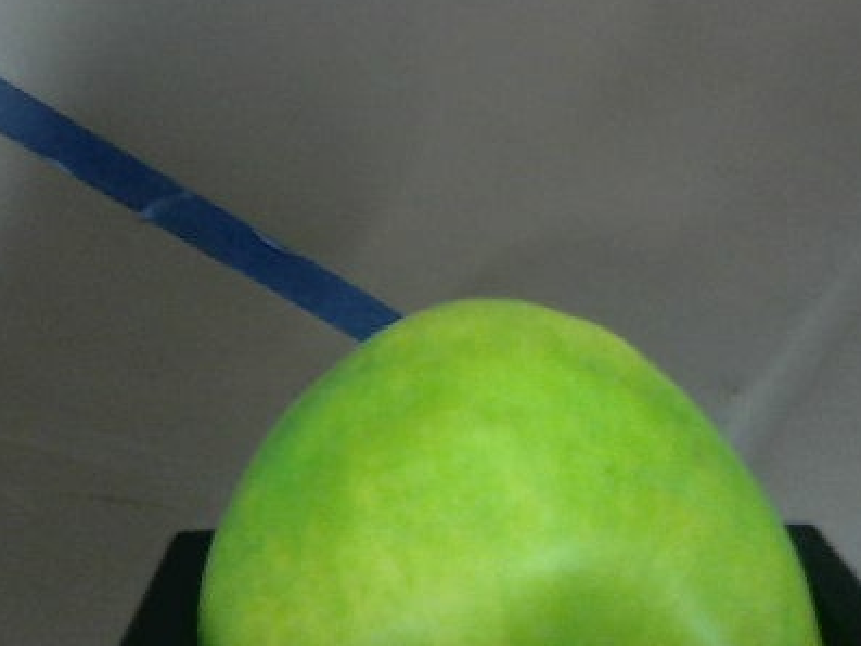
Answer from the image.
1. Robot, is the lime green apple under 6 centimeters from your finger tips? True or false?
true
